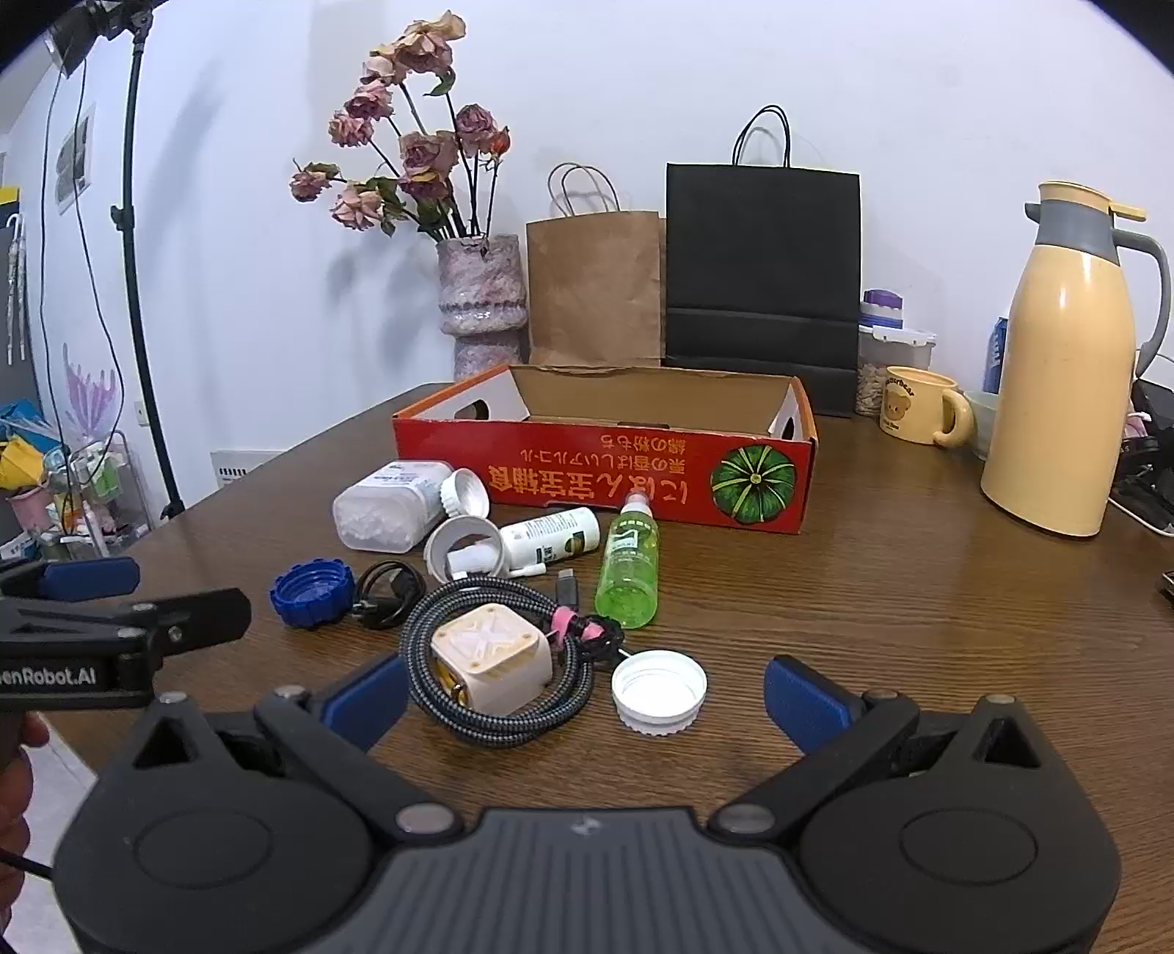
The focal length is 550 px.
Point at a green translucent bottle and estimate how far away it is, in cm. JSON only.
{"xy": [625, 594], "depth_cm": 27.6}
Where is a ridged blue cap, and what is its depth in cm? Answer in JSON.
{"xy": [315, 591], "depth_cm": 30.3}
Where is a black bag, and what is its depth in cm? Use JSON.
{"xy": [764, 243], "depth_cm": 59.2}
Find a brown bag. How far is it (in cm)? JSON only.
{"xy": [596, 306], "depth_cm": 73.2}
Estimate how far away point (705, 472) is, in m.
0.37
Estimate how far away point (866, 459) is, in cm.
51.4
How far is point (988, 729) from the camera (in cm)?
6.8
